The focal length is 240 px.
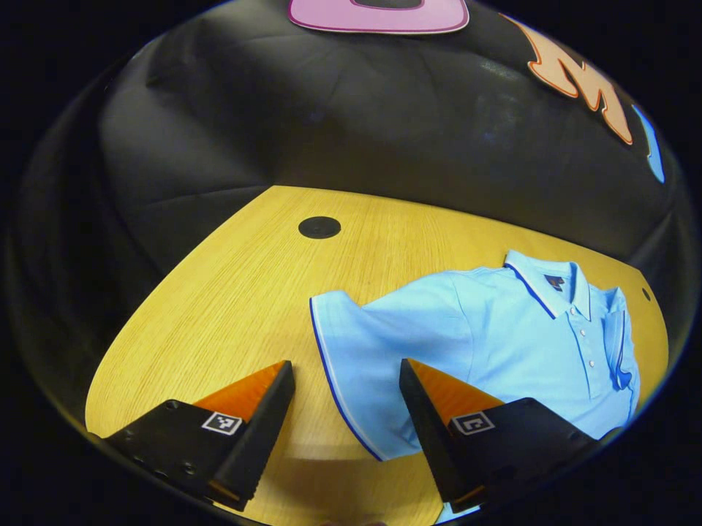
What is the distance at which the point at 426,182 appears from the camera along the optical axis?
0.312 m

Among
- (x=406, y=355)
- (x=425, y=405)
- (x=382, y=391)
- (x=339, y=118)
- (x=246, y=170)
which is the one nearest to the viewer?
(x=425, y=405)

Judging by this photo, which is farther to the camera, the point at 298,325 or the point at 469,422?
the point at 298,325

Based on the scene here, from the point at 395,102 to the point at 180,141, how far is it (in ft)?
1.122

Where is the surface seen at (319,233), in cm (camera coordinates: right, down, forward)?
(-3.4, -3.7, 25.4)

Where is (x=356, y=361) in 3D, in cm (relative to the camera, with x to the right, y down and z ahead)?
(0.4, 7.2, 13.8)

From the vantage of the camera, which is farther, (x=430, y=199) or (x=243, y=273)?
(x=430, y=199)

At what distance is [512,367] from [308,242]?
0.236 metres

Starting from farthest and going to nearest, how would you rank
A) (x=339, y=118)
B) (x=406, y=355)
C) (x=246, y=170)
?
(x=246, y=170), (x=339, y=118), (x=406, y=355)

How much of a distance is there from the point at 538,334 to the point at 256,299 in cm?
26.2

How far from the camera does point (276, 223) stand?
266 mm

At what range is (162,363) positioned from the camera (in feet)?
0.372

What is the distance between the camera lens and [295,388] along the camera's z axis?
0.128m

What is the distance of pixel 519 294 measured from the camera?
0.206m

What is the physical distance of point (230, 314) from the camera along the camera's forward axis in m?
0.160

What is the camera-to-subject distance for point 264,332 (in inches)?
6.07

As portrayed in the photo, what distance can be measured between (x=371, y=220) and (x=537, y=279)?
0.227 metres

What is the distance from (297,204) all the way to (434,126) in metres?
0.226

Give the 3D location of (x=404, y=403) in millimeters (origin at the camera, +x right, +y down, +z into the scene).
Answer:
(35, 103, 122)

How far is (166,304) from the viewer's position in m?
0.154

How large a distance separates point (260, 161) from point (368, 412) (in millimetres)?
374

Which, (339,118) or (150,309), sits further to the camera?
(339,118)

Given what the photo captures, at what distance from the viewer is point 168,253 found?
40.8cm
